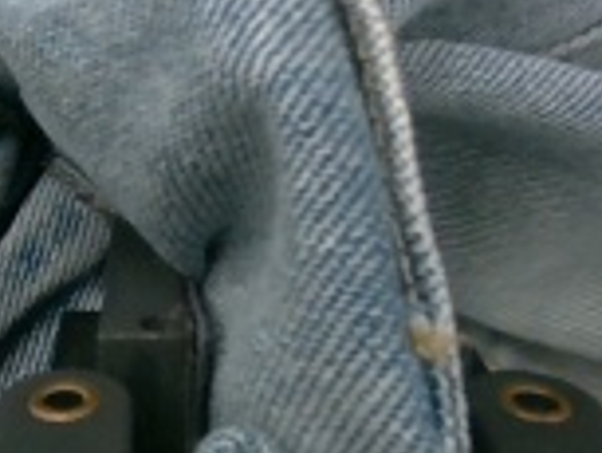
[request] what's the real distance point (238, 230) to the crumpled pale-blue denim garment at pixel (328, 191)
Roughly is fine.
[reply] 12 mm
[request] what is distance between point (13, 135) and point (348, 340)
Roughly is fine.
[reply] 47 mm
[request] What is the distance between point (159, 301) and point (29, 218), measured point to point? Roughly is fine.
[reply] 22 mm
